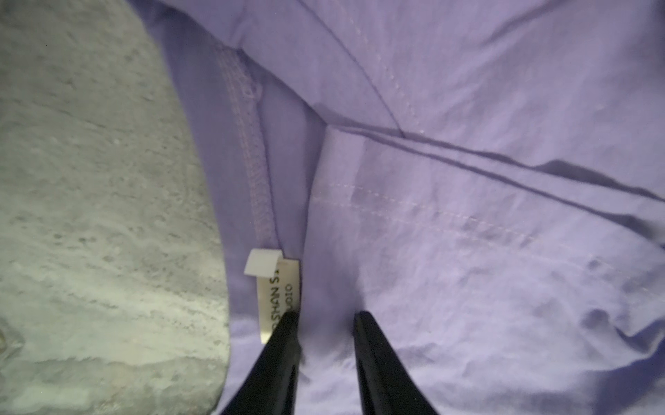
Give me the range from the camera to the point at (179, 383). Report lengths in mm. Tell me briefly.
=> The camera depth at the point at (179, 383) is 111 mm.
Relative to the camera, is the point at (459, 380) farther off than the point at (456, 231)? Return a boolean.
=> True
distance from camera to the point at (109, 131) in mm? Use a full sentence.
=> The z-distance from the camera to the point at (109, 131) is 75 mm.
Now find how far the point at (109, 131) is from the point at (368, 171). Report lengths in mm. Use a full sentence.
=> A straight line from the point at (368, 171) to the point at (109, 131) would be 85 mm long.
